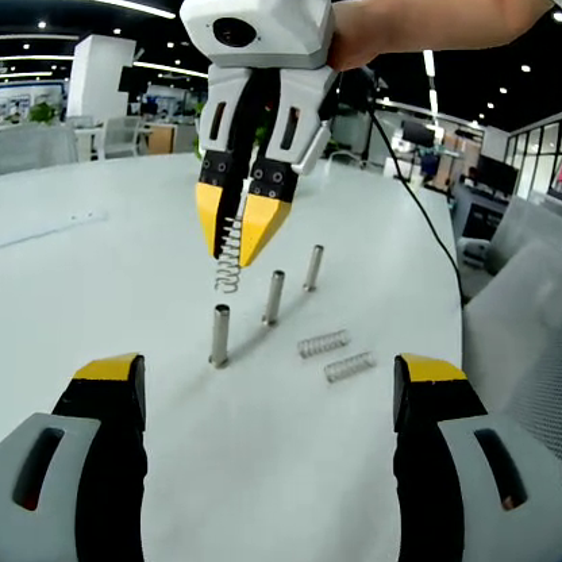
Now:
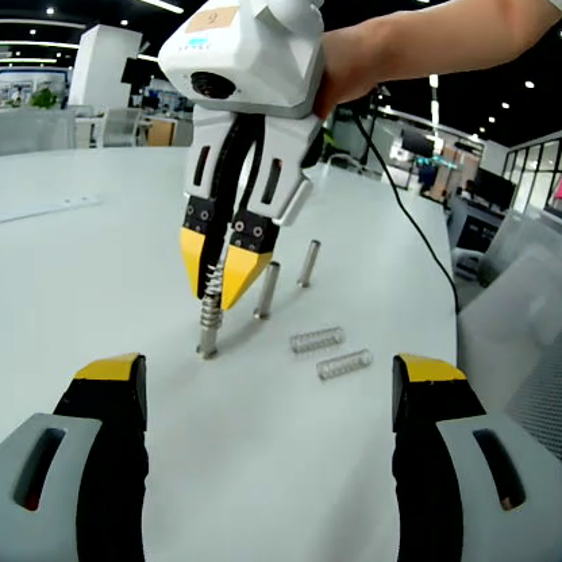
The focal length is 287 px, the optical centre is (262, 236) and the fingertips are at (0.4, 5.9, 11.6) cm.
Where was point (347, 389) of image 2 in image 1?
[353, 391]
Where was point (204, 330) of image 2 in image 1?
[214, 342]
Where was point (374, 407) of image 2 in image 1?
[378, 408]
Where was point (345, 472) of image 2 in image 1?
[350, 472]
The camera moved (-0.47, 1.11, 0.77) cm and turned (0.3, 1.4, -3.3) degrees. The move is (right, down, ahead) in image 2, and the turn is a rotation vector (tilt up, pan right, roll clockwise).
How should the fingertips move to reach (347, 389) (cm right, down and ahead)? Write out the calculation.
In image 1: (353, 391)
Lens distortion: large, but it mostly cancels out here
Corrected for the turn = (353, 391) rotated by (-0.3, -1.4, 3.3) degrees = (337, 397)
Disparity in x = 337 − 347 = -10 px
Pixels from centre = 337 − 262 = 75 px
Depth = (focal length × move right − pixels from centre × move ahead) / disparity = (287 × (-0.47) − 75 × 0.77) / (-10) = (-134.89 − 57.75) / (-10) = -192.64 / (-10) = 19.3 cm
Right of the camera ≈ 6.6 cm
Down from the camera ≈ 11.8 cm
Offset = (right, down, depth) − fingertips = (6.6, 11.8, 19.3) − (0.4, 5.9, 11.6) = (6.2, 5.9, 7.7) cm
Between the fingers? no
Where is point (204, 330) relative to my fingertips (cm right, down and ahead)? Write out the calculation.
In image 1: (214, 342)
Lens distortion: too large to triangulate
Depth ≈ 19.3 cm
Right of the camera ≈ -4.1 cm
Down from the camera ≈ 6.6 cm
Offset = (right, down, depth) − fingertips = (-4.1, 6.6, 19.3) − (0.4, 5.9, 11.6) = (-4.5, 0.7, 7.7) cm
Between the fingers? no
